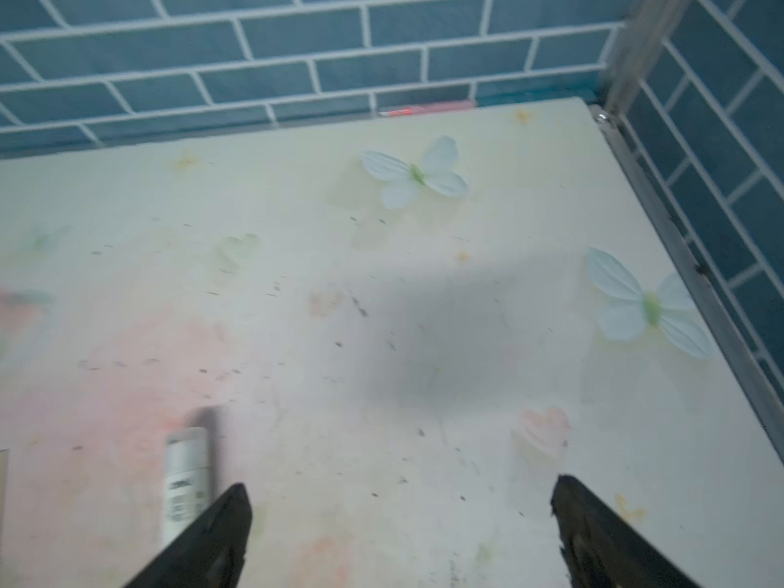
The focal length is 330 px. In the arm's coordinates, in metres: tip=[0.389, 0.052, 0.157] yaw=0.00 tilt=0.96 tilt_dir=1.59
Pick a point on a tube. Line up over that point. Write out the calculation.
Tube: pixel (187, 478)
Where the gripper would land: (403, 499)
Offset right in the image ~ -0.137 m
Offset up in the image ~ 0.012 m
Image right, in the arm's axes = (cos(yaw), sin(yaw)) = (cos(0.00), sin(0.00)) = (1.000, 0.000)
Image up, in the arm's axes = (-sin(yaw), cos(yaw)) = (0.000, 1.000)
Move = offset right * image right + offset up * image up = -0.137 * (1.000, 0.000) + 0.012 * (0.000, 1.000) = (-0.137, 0.012) m
Goal = tip + move = (0.389, 0.052) + (-0.137, 0.012) = (0.252, 0.064) m
Length of the move = sqrt((-0.137)**2 + 0.012**2) = 0.138 m
Lined up to begin with (within 0.02 m)? 0.138 >= 0.02, so no
